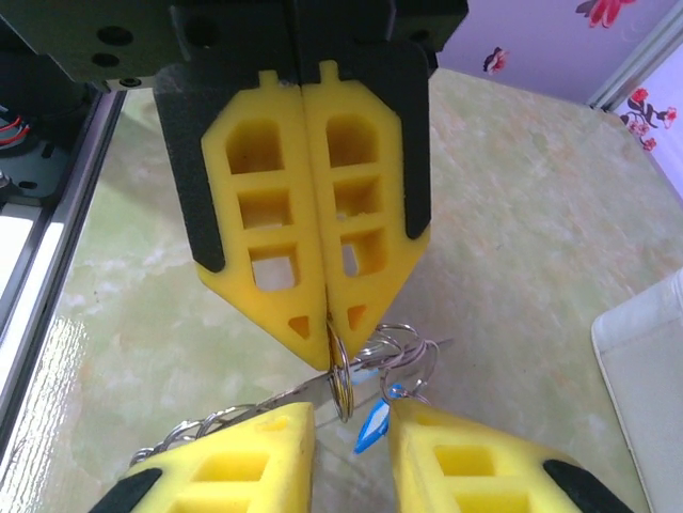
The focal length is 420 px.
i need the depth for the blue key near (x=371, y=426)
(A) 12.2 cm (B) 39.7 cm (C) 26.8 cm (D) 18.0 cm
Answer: (C) 26.8 cm
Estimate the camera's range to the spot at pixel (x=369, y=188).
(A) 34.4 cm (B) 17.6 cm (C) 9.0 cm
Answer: (C) 9.0 cm
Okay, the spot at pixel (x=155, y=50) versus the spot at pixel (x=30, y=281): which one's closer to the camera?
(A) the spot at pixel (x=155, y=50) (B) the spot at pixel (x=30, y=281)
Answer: (A) the spot at pixel (x=155, y=50)
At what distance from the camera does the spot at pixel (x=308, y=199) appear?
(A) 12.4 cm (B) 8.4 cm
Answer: (B) 8.4 cm
